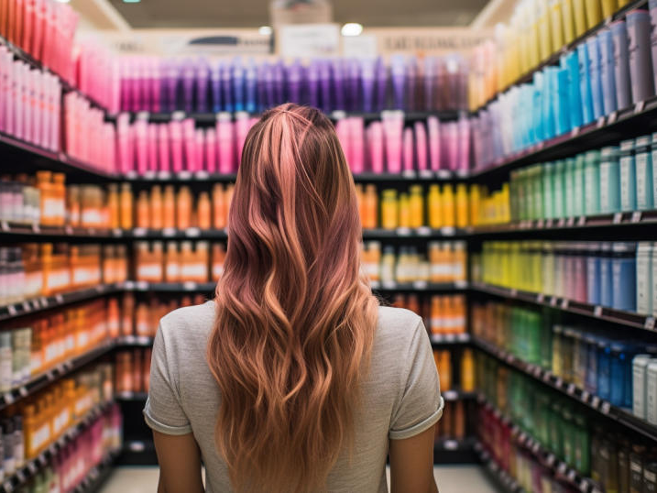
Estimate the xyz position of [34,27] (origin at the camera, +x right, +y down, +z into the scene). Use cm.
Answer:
(-161, -120, 320)

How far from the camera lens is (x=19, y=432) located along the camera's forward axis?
2.93 metres

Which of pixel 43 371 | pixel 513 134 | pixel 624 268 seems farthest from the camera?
pixel 513 134

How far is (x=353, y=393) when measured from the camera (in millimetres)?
1188

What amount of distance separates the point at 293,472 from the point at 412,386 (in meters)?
0.29

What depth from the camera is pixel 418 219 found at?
15.6ft

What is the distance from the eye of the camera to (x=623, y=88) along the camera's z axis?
263 cm

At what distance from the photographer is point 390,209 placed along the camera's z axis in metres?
4.74

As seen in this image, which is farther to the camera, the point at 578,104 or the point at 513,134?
the point at 513,134

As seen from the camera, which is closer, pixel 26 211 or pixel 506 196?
pixel 26 211

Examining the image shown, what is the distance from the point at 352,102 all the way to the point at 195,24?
5.03m

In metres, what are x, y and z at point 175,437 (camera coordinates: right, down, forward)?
(-0.32, 0.40, 1.25)

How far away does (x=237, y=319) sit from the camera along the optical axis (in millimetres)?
1145

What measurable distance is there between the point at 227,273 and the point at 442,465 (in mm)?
4210

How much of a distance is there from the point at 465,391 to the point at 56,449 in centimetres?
304

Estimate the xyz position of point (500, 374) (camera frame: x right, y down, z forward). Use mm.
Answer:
(1201, 896, 4315)

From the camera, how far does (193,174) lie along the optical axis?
462cm

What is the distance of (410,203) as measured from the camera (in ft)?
15.7

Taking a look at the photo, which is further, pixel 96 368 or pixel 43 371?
pixel 96 368

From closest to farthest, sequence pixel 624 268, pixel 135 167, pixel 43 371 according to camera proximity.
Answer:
pixel 624 268
pixel 43 371
pixel 135 167

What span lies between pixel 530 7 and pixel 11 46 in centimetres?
292

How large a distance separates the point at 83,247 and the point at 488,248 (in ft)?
9.48

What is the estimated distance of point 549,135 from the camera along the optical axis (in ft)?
11.1
